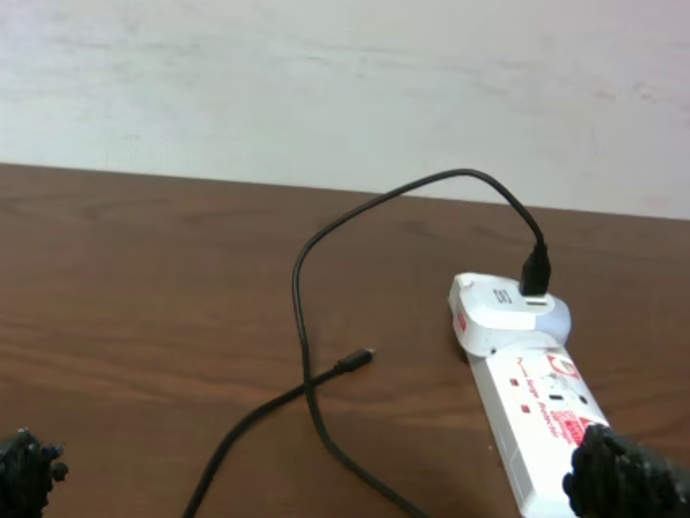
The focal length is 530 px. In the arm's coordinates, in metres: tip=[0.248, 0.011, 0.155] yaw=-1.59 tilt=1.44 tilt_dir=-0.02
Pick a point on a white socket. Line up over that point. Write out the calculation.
White socket: at (534, 406)
Where the gripper would land: below the picture
Gap right in the picture ≈ 0.150 m
Gap up in the picture ≈ 0.176 m
Picture right, in the arm's axes = (cos(yaw), sin(yaw)) = (cos(-1.59), sin(-1.59)) = (-0.019, -1.000)
Picture up, in the arm's axes = (-sin(yaw), cos(yaw)) = (1.000, -0.019)
Move = gap right × picture right + gap up × picture up = 0.150 × (-0.019, -1.000) + 0.176 × (1.000, -0.019) = (0.173, -0.153) m
Target = tip + move = (0.248, 0.011) + (0.173, -0.153) = (0.421, -0.142) m
Length of the move = √(0.173² + (-0.153)²) = 0.231 m
Lined up to begin with (within 0.02 m)? 0.231 ≥ 0.02, so no
